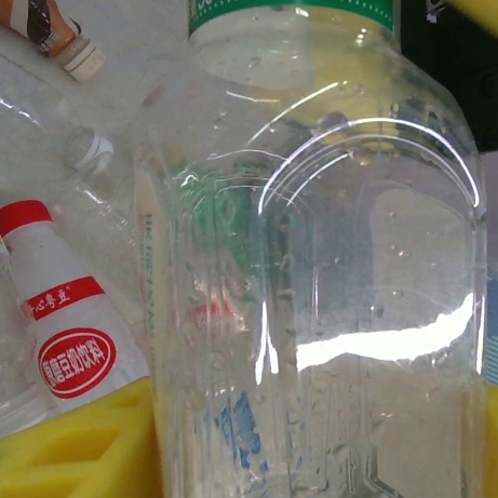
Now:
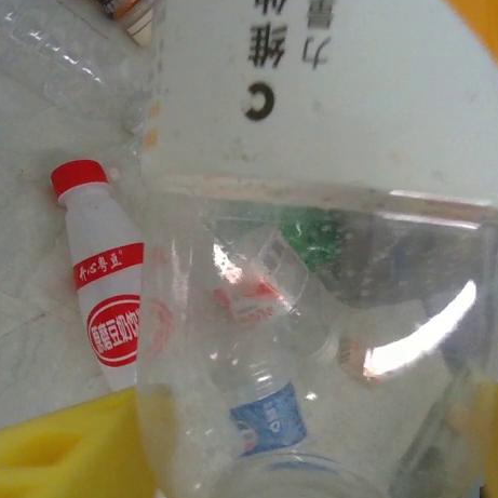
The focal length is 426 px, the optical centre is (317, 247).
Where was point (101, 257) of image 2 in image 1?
[48, 294]
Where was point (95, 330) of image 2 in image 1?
[47, 364]
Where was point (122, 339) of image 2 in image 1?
[74, 371]
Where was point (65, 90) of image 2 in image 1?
[2, 131]
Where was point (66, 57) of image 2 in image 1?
[1, 102]
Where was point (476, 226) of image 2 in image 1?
moved
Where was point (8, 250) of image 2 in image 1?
out of view
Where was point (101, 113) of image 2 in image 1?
[41, 152]
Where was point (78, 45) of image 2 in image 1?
[13, 90]
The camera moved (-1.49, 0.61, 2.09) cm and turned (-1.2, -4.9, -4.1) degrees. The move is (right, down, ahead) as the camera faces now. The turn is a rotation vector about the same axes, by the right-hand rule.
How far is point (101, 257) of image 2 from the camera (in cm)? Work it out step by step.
Match in image 1: (48, 294)
Lens distortion: small
With the camera's turn undone = (48, 294) rotated by (1.2, 4.9, 4.1) degrees = (95, 266)
Disparity in y = 266 − 257 = 9 px, too small to triangulate
Depth ≈ 23.5 cm
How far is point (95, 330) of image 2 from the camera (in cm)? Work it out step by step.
Match in image 1: (47, 364)
Lens distortion: small
With the camera's turn undone = (47, 364) rotated by (1.2, 4.9, 4.1) degrees = (90, 332)
Disparity in x = 90 − 95 = -5 px, too small to triangulate
Depth ≈ 22.7 cm
